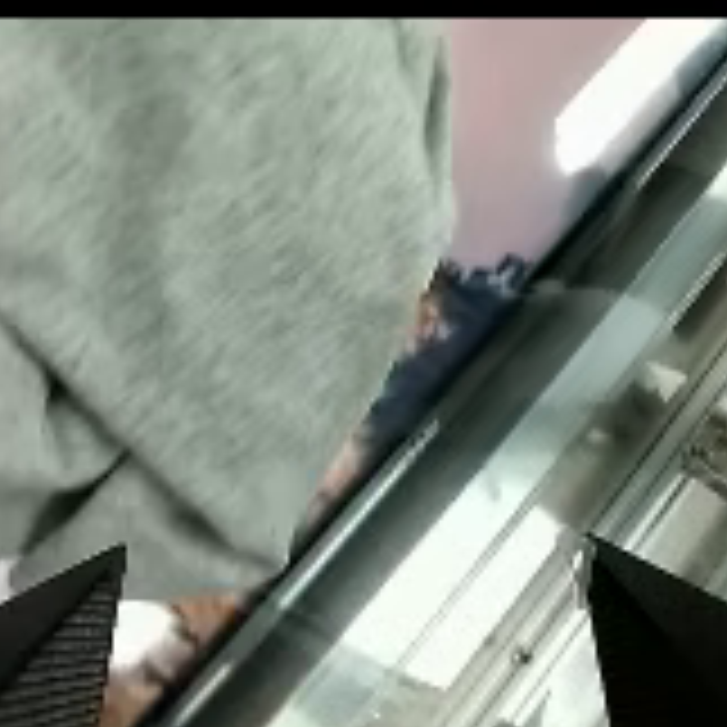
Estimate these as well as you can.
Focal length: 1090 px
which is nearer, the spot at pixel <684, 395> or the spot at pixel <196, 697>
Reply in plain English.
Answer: Closer: the spot at pixel <196, 697>
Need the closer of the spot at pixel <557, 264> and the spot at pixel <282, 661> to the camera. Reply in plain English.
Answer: the spot at pixel <282, 661>
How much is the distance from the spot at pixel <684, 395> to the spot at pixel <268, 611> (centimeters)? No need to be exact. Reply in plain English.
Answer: Around 26 centimeters, point to point.
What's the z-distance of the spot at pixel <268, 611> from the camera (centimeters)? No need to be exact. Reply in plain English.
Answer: 39 centimeters from the camera.
